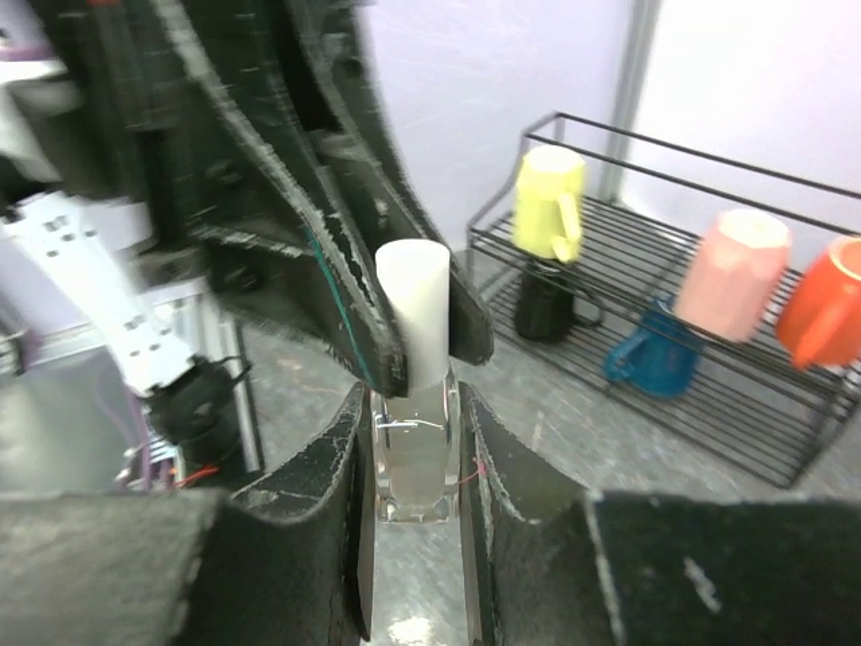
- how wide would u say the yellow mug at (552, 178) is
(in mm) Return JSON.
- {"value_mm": 72}
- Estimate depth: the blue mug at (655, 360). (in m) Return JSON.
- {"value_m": 0.610}
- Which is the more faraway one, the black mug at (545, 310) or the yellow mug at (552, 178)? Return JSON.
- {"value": "black mug"}
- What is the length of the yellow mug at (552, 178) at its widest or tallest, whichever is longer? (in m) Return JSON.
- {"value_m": 0.128}
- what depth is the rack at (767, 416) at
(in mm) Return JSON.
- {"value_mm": 623}
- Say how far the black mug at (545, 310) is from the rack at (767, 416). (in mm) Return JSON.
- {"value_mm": 290}
